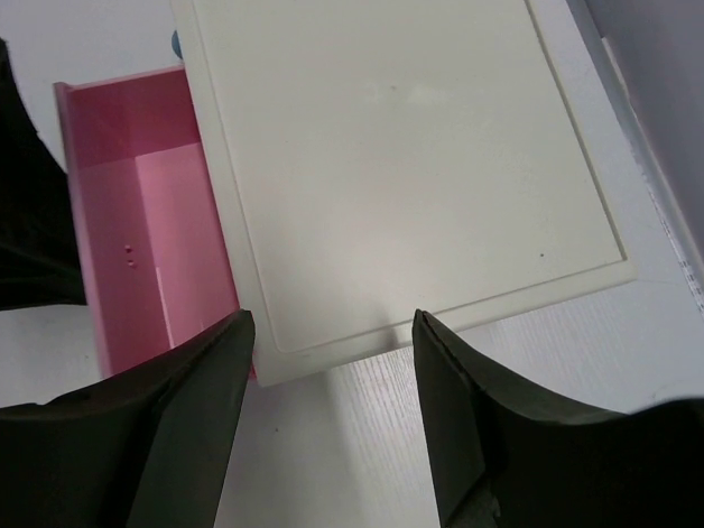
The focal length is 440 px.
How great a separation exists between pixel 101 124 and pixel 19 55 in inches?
8.81

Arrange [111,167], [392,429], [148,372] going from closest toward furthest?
1. [148,372]
2. [111,167]
3. [392,429]

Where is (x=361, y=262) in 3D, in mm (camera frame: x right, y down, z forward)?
(4, 0, 186)

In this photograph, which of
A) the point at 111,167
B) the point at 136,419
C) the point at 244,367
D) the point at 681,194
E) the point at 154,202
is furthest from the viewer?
the point at 681,194

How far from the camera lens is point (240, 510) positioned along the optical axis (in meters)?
0.310

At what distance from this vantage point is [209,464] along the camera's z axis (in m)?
0.104

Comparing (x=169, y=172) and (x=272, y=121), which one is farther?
(x=169, y=172)

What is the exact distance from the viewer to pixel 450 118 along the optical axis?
20.1 centimetres

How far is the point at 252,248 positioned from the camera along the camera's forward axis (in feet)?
0.606

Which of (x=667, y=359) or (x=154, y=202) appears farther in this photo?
(x=667, y=359)

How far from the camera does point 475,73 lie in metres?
0.206

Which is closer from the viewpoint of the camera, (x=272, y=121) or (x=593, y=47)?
(x=272, y=121)

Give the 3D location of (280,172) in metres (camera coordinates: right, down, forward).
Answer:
(-0.031, -0.040, 0.192)

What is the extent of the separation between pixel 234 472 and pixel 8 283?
0.198 meters

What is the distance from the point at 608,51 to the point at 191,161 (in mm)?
401

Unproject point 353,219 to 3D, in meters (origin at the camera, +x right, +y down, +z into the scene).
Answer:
(0.001, -0.019, 0.189)

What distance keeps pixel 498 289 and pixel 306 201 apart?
0.090m

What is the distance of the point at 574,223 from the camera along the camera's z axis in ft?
0.640

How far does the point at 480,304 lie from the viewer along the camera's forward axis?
18.5cm

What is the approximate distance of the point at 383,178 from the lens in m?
0.194

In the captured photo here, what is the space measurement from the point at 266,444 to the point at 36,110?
326mm

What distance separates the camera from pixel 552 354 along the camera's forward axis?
0.345 m
